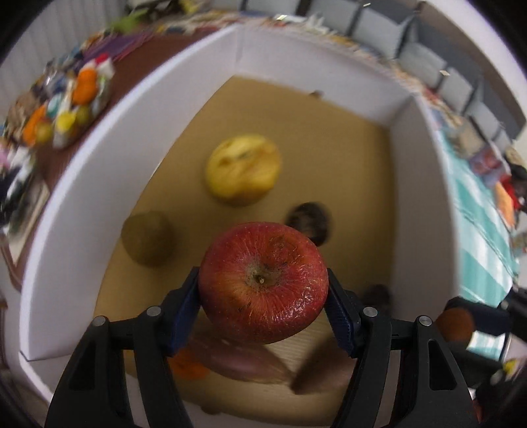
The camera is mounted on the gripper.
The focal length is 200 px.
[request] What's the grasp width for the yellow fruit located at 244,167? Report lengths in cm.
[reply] 6.0
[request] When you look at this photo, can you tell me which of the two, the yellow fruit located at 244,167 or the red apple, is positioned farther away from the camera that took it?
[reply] yellow fruit
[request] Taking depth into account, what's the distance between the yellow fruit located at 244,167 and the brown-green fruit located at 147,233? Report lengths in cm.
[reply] 9.3
